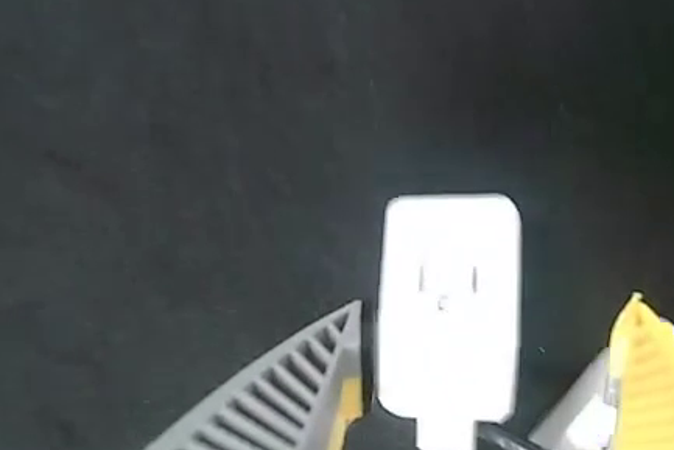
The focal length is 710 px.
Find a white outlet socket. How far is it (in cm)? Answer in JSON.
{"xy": [450, 307], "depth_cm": 11.9}
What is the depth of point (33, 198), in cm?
18.1
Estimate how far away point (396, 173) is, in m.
0.18
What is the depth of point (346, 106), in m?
0.17
